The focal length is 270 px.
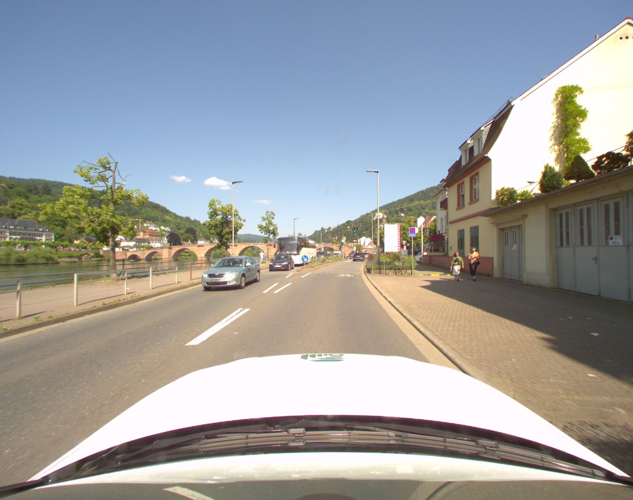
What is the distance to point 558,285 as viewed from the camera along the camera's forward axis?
34.2 ft

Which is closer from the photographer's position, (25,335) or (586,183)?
(25,335)

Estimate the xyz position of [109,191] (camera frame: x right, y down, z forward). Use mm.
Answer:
(-10297, -2883, 13406)

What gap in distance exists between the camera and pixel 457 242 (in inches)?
823

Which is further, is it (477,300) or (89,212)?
(89,212)

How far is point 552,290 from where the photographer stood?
988 centimetres

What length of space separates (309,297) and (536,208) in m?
10.6

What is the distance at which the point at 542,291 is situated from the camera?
9546 mm

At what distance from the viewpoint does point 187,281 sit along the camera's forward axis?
1419cm

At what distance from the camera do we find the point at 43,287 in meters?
11.0

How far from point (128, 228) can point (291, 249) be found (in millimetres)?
19674

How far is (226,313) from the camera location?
683 cm

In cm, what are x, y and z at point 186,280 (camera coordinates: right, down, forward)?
(-706, 164, 1447)

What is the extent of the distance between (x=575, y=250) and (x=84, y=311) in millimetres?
15894

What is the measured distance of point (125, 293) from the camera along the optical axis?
32.0ft

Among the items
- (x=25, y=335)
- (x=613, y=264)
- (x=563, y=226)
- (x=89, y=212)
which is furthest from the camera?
(x=89, y=212)

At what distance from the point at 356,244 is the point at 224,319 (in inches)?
2861

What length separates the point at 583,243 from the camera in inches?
361

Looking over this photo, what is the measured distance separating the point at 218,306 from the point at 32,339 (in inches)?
146

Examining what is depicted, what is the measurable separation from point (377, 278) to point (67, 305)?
41.1ft

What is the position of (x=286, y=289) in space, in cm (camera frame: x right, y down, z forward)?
(-125, 162, 1112)

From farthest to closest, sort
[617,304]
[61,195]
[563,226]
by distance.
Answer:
[61,195] > [563,226] > [617,304]

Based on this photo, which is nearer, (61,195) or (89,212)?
(89,212)
